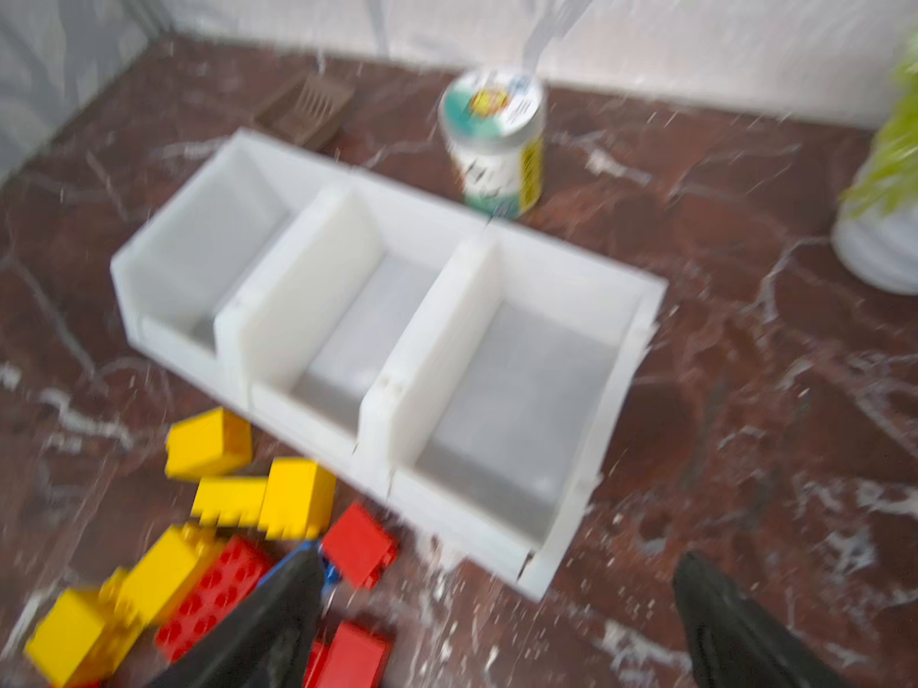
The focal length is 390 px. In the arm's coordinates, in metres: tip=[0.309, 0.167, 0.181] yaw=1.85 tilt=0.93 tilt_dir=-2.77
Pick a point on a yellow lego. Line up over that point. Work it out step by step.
Yellow lego: pixel (206, 440)
Spot straight below the gripper: (518, 557)
Error right in the image ≈ -0.218 m
Error up in the image ≈ 0.070 m
Image right, in the arm's axes = (cos(yaw), sin(yaw)) = (cos(1.85), sin(1.85)) = (-0.276, 0.961)
Image up, in the arm's axes = (-sin(yaw), cos(yaw)) = (-0.961, -0.276)
Move = error right * image right + error up * image up = -0.218 * (-0.276, 0.961) + 0.070 * (-0.961, -0.276) = (-0.007, -0.229) m
Goal = tip + move = (0.309, 0.167) + (-0.007, -0.229) = (0.302, -0.062) m
Length of the move = sqrt((-0.007)^2 + (-0.229)^2) = 0.229 m
Lined up before the move (within 0.02 m)? 0.229 >= 0.02, so no
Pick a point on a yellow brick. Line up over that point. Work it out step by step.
Yellow brick: pixel (229, 497)
Spot straight below the gripper: (518, 557)
Error right in the image ≈ -0.191 m
Error up in the image ≈ 0.034 m
Image right, in the arm's axes = (cos(yaw), sin(yaw)) = (cos(1.85), sin(1.85)) = (-0.276, 0.961)
Image up, in the arm's axes = (-sin(yaw), cos(yaw)) = (-0.961, -0.276)
Move = error right * image right + error up * image up = -0.191 * (-0.276, 0.961) + 0.034 * (-0.961, -0.276) = (0.020, -0.193) m
Goal = tip + move = (0.309, 0.167) + (0.020, -0.193) = (0.329, -0.026) m
Length of the move = sqrt(0.020^2 + (-0.193)^2) = 0.194 m
Lined up before the move (within 0.02 m)? 0.194 >= 0.02, so no
